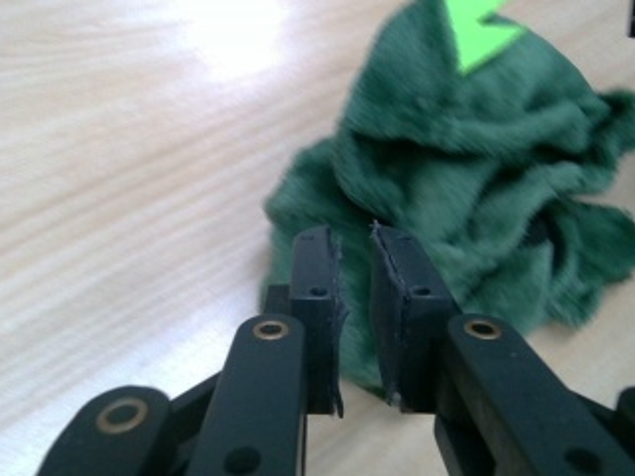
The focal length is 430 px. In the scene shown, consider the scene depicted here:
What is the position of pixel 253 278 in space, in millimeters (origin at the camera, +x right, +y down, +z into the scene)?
(-28, 18, 185)

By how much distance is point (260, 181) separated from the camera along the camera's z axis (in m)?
0.210

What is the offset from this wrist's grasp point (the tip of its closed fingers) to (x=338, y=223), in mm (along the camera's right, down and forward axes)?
(0, -13, 37)

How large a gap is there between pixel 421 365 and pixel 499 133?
9.6 cm

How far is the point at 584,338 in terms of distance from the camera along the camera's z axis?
0.655 feet

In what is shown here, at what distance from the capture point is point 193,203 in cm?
19.8

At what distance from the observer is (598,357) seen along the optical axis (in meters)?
0.196

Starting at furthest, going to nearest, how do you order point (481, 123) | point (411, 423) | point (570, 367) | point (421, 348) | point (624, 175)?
point (624, 175) → point (570, 367) → point (411, 423) → point (481, 123) → point (421, 348)

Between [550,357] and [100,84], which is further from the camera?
[100,84]

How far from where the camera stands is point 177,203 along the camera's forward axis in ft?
0.644

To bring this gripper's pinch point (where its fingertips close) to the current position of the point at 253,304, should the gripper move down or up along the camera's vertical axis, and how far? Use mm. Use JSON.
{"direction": "down", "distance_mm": 20}

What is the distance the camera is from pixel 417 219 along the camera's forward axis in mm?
144

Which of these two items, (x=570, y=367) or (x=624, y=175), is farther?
(x=624, y=175)

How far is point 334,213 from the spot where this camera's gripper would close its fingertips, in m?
0.041

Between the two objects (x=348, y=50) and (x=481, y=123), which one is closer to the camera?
(x=481, y=123)

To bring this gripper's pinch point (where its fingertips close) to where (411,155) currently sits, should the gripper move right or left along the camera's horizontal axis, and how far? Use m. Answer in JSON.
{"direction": "right", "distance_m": 0.025}

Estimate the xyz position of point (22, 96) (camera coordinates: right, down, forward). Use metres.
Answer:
(-0.147, -0.071, 0.210)

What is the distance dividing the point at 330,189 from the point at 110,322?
0.100m

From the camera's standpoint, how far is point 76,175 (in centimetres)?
19.4

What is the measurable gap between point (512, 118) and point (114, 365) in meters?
0.167

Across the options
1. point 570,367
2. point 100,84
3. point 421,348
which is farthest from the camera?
point 100,84

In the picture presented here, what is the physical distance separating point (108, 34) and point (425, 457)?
0.266 metres

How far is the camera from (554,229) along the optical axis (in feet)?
0.568

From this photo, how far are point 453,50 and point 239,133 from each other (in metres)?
0.117

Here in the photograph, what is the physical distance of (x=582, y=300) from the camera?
188 millimetres

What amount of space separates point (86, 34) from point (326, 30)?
14.1 centimetres

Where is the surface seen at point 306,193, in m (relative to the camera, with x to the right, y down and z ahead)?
(-0.004, -0.016, 0.154)
